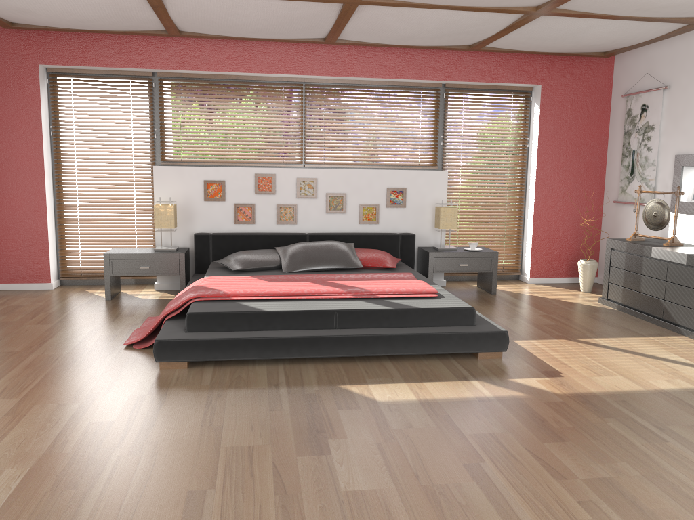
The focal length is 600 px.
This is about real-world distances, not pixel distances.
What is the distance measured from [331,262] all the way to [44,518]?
3429 millimetres

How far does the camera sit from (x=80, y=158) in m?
5.85

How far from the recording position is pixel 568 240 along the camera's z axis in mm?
6542

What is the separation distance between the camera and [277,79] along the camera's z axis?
5990 mm

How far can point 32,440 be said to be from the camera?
2.60 meters

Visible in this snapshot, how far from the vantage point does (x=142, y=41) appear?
561cm

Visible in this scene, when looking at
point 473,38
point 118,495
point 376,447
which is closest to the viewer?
point 118,495

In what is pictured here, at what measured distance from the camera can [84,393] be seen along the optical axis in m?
3.15

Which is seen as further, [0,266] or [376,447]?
[0,266]

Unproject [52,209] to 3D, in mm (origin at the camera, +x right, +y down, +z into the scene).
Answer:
(-2871, -492, 5859)

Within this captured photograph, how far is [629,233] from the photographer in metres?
6.09

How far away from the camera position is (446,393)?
3.25 meters

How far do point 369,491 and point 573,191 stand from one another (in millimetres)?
5100

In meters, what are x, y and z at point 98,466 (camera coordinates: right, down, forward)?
(-0.99, 0.82, 2.39)

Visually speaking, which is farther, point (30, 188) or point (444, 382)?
point (30, 188)

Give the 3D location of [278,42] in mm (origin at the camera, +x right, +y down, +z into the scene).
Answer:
(-656, -2100, 5791)

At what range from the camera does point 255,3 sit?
4302mm

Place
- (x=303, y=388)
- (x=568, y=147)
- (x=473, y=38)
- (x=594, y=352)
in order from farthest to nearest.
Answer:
(x=568, y=147)
(x=473, y=38)
(x=594, y=352)
(x=303, y=388)

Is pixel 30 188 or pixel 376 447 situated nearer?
pixel 376 447

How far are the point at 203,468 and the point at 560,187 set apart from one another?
17.1ft

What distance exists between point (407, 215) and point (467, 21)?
6.72 feet

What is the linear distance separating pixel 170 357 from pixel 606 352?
283 cm

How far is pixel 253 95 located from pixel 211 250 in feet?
5.38
